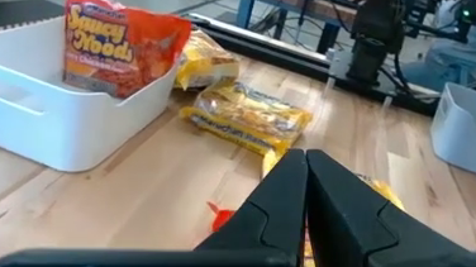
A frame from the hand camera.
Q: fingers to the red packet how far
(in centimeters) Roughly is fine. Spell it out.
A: Forty centimetres
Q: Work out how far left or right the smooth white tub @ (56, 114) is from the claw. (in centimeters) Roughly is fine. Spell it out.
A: Eighteen centimetres to the left
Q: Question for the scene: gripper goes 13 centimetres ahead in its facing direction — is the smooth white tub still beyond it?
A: Yes
